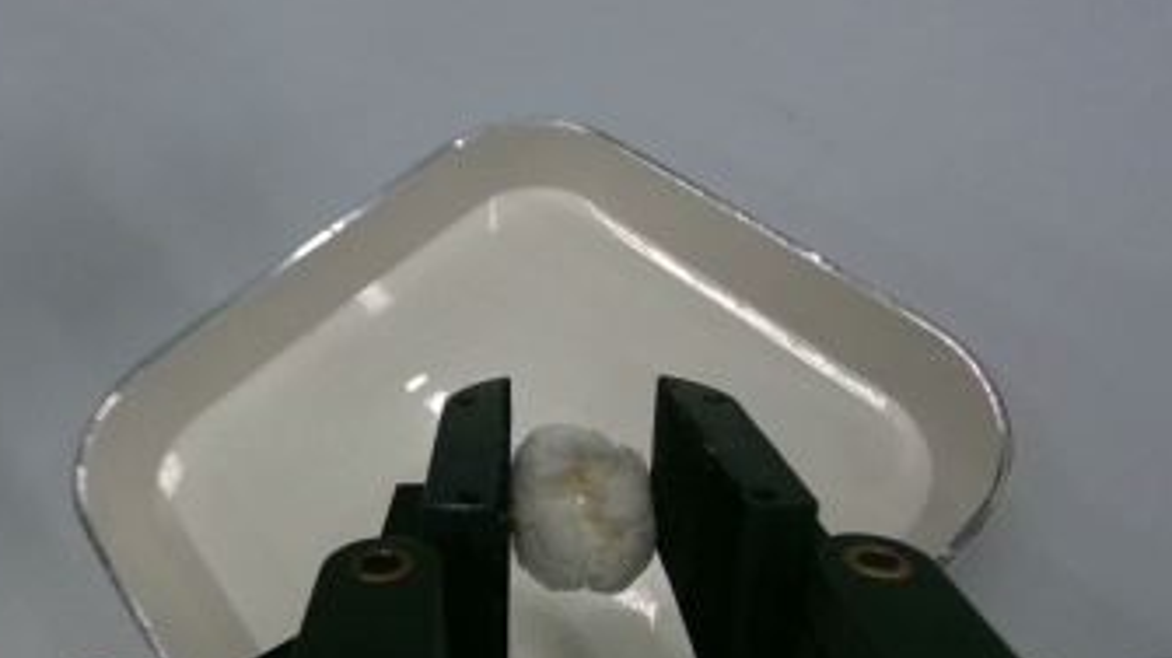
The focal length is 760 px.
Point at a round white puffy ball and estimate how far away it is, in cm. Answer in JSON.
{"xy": [579, 477], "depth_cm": 8.9}
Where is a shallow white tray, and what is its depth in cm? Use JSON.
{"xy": [544, 264], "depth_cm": 19.7}
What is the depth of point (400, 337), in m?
0.192
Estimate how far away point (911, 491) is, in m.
0.146
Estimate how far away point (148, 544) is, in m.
0.168
